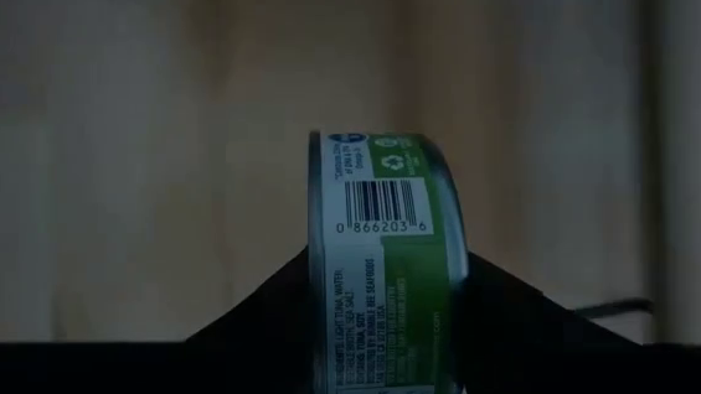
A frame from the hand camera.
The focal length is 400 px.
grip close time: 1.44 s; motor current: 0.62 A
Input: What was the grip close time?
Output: The grip close time was 1.44 s.
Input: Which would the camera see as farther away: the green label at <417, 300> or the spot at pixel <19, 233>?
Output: the spot at pixel <19, 233>
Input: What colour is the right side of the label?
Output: Green.
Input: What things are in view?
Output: A labelled can, dark gripper fingers, a wooden surface, and a dark cable-like strip.
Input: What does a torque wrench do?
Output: It tightens a nut or bolt to a set torque.
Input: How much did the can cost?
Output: I can't tell the can's price from the photo.
